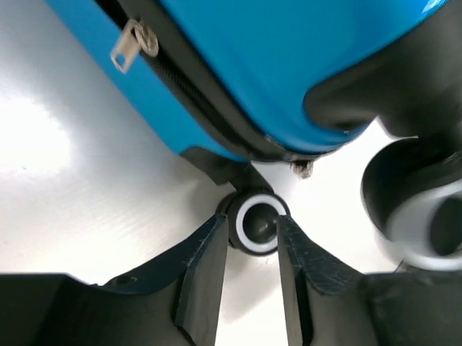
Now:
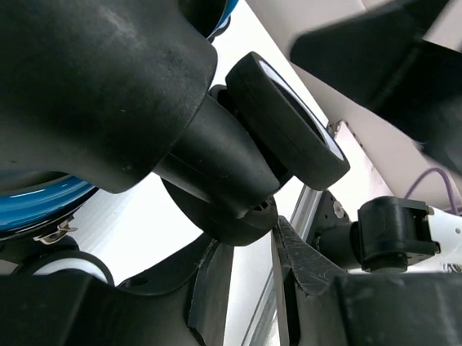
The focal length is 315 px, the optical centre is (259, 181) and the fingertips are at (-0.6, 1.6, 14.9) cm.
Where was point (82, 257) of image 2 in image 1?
[276, 198]
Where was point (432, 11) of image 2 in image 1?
out of view
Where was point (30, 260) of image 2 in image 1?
[247, 189]
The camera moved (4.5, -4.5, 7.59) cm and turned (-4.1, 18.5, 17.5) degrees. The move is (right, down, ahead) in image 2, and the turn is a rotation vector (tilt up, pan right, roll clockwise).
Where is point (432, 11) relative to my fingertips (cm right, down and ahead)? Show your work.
Same point in image 1: out of view, so can't triangulate
Depth by eye ~ 15.3 cm
Right of the camera ~ 8.6 cm
Down from the camera ~ -8.4 cm
Offset = (right, down, depth) - fingertips = (8.6, -8.4, 15.3) - (-0.6, 1.6, 14.9) = (9.2, -10.0, 0.4) cm
If I closed now, would that point be between the fingertips? no
